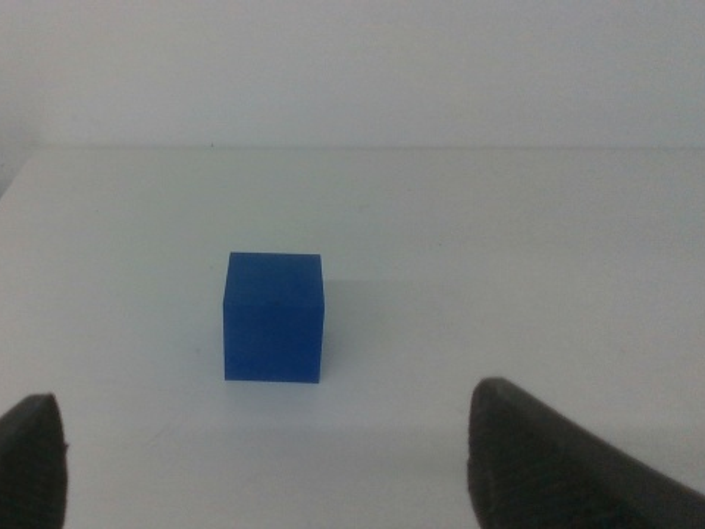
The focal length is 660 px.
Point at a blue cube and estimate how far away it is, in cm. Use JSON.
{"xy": [272, 306], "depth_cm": 32.4}
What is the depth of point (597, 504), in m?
0.079
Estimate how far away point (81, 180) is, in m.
0.571
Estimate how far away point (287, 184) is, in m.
0.562
